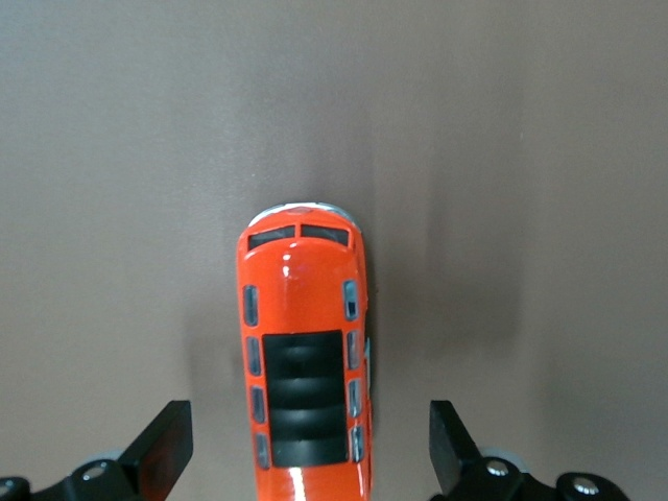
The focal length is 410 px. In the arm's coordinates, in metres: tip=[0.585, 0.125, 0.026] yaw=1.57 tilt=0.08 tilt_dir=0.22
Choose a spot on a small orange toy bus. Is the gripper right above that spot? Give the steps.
Small orange toy bus: pixel (303, 366)
Going straight down, the gripper lands at: (311, 407)
Gap right in the image ≈ -0.002 m
Gap up in the image ≈ 0.027 m
Image right, in the arm's axes = (cos(yaw), sin(yaw)) = (cos(1.57), sin(1.57)) = (0.001, 1.000)
Image up, in the arm's axes = (-sin(yaw), cos(yaw)) = (-1.000, 0.001)
Move = gap right × image right + gap up × image up = -0.002 × (0.001, 1.000) + 0.027 × (-1.000, 0.001) = (-0.027, -0.002) m
Target = tip + move = (0.585, 0.125) + (-0.027, -0.002) = (0.558, 0.123) m
Length of the move = √((-0.027)² + (-0.002)²) = 0.027 m
Lined up (within 0.02 m)? 0.027 ≥ 0.02, so no
